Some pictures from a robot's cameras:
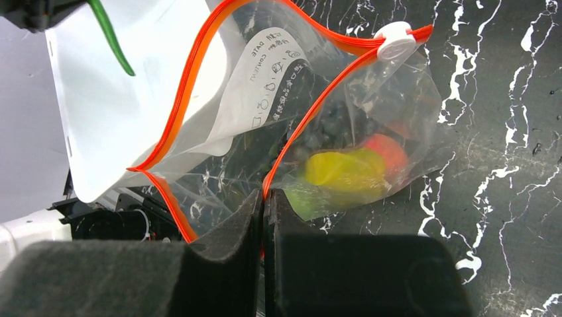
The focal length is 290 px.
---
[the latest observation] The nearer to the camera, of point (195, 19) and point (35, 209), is point (195, 19).
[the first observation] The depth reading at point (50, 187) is 27 inches.
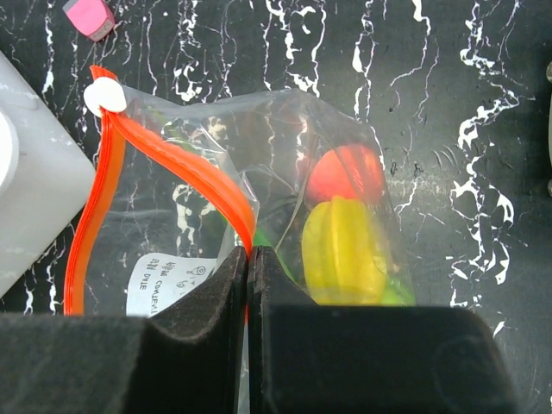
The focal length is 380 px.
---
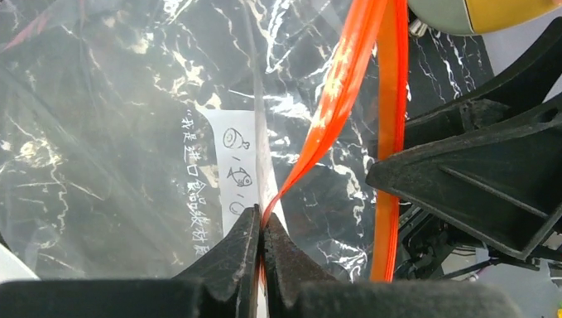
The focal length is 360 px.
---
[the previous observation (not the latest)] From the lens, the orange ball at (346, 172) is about 14 inches away.
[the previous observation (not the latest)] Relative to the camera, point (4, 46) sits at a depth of 19 inches.
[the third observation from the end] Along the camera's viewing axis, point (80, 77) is 20 inches out.
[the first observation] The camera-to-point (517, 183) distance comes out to 11 inches.
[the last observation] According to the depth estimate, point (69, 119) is 11 inches from the camera.
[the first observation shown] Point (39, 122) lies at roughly 25 inches from the camera.
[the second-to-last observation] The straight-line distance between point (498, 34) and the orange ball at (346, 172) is 7 inches.
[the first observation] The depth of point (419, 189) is 13 inches.
